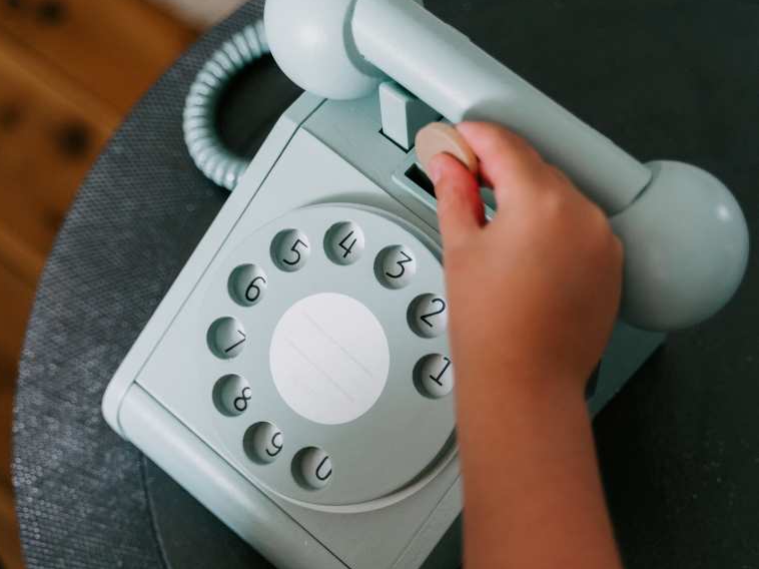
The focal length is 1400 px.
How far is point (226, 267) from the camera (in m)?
0.537
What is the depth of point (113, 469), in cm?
57.1
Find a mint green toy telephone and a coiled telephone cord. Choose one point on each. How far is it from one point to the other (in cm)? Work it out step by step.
Mint green toy telephone: at (364, 294), depth ≈ 51.5 cm
Coiled telephone cord: at (209, 103), depth ≈ 60.6 cm
Gap across the image ≈ 10.5 cm
Depth gap = 60.6 − 51.5 = 9.1 cm
Distance = √(gap across the image² + depth gap²) = √(10.5² + 9.1²) = 13.9 cm
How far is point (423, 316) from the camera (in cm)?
51.1
